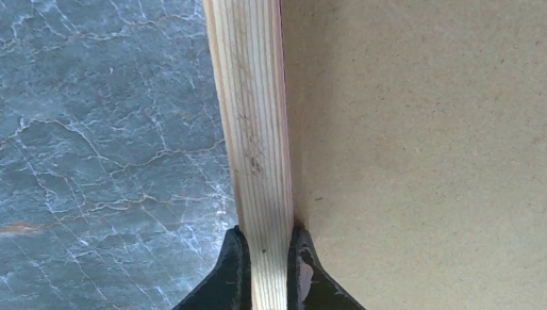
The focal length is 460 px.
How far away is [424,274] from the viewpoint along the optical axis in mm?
170

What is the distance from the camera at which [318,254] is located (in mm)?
168

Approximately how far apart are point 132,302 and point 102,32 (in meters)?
0.120

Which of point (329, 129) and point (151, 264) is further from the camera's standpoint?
point (151, 264)

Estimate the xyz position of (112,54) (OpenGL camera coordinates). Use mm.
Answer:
(-44, 27, -128)

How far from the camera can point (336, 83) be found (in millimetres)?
128

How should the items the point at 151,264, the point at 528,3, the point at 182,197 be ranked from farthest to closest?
the point at 151,264 > the point at 182,197 > the point at 528,3

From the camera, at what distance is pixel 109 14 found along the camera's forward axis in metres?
0.121

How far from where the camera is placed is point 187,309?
8.3 cm

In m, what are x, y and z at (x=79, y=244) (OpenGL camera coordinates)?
(-0.075, -0.034, -0.175)

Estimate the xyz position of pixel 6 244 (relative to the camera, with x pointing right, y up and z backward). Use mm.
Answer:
(-105, -35, -179)

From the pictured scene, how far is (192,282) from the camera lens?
0.184 meters

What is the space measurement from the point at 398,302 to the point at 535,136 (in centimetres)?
8.5

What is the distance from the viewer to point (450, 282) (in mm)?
173

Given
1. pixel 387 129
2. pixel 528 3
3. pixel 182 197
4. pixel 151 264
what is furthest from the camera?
pixel 151 264

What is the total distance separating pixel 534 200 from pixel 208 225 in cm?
11.0

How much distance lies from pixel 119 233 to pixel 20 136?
4.8cm

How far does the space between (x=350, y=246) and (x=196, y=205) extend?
0.188ft

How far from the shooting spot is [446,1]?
113mm

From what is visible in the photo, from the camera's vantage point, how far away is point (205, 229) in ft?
0.542

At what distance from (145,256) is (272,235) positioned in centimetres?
6.7

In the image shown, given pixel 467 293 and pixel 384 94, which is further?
pixel 467 293

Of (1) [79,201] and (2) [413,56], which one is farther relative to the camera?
(1) [79,201]
